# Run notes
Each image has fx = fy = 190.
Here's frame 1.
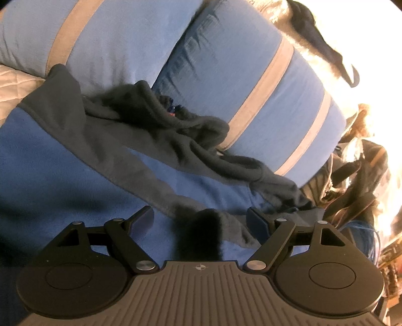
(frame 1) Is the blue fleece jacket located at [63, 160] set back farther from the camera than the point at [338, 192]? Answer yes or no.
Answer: No.
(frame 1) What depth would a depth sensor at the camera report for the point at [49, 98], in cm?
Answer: Around 15.1 cm.
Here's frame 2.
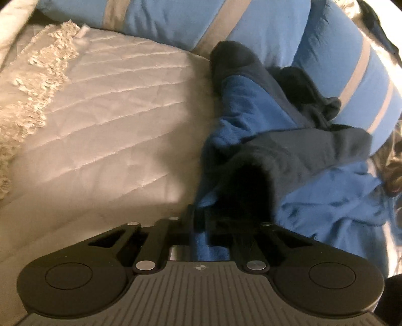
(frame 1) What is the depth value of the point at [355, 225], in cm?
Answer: Around 48.4 cm.
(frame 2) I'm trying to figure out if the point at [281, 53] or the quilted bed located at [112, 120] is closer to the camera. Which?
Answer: The quilted bed located at [112, 120].
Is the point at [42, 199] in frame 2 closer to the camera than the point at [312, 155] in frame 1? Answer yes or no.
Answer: Yes.
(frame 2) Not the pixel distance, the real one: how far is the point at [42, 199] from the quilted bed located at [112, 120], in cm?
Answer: Around 11.1 cm.
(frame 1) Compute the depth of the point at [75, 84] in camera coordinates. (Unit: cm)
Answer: Around 18.6 cm.
